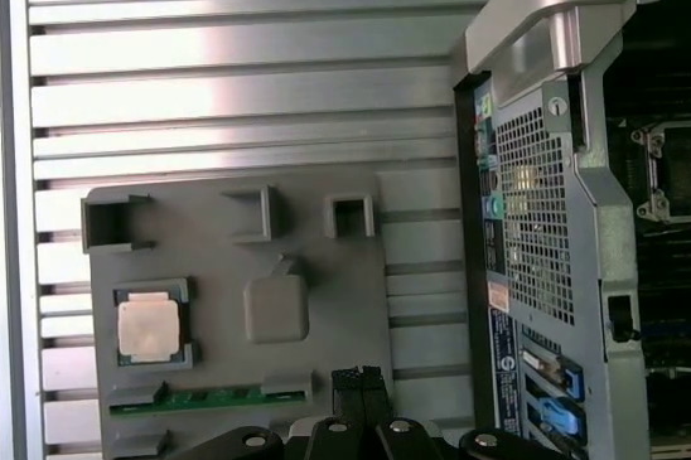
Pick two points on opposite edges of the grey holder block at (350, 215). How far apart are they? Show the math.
Real size: about 3.3 cm
Endpoints: (324, 217), (374, 214)
Apparent size = sqrt((374 - 324)^2 + (217 - 214)^2) = 50 px
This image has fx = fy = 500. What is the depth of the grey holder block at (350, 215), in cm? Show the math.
Distance = focal length * real size / apparent size = 500 * 3.3 / 50 = 33.0 cm
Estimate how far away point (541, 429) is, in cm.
32.9
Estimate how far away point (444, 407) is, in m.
0.378
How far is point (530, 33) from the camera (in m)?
0.252
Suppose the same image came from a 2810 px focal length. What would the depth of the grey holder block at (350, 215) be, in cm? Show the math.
Distance = focal length * real size / apparent size = 2810 * 3.3 / 50 = 185.5 cm
